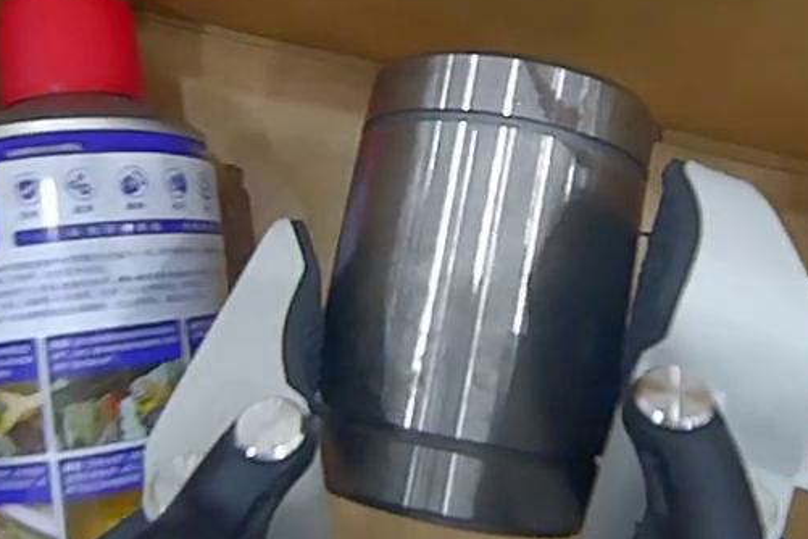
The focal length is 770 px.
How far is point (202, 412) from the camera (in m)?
0.09
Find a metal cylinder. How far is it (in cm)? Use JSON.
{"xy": [494, 197], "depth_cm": 10.2}
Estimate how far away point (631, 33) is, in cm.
15.0
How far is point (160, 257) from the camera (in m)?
0.17
